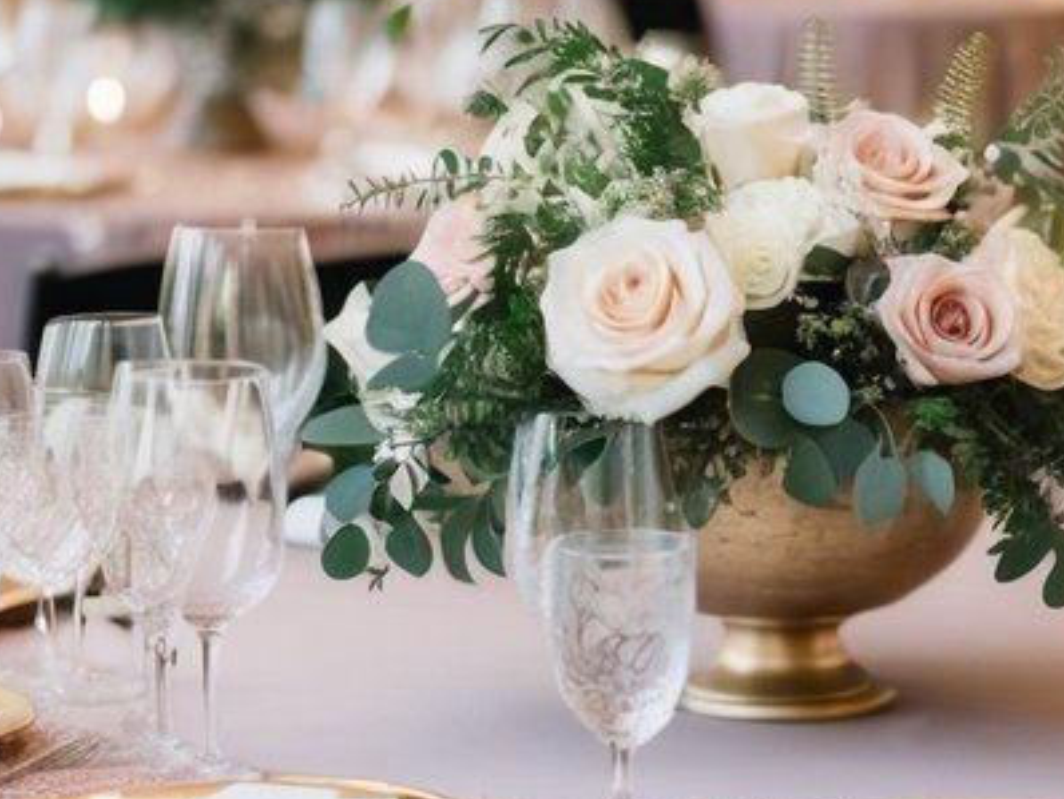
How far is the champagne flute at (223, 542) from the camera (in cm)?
197.2
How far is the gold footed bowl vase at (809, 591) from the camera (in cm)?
209.0
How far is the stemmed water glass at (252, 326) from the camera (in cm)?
230.9
